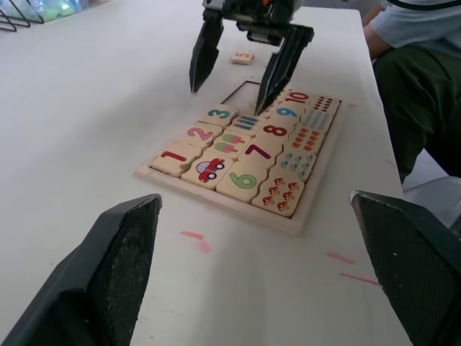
How much jaw opening does the tile at (240, 183) require? Tell me briefly.
The tile at (240, 183): about 2.7 centimeters.
The tile at (240, 183) is how far from the camera? Answer in a sentence.
It's 20.5 centimeters away.
How far is the board at (279, 205) from me, looking through this camera? Tell me briefly.
Looks like 18.9 centimeters.
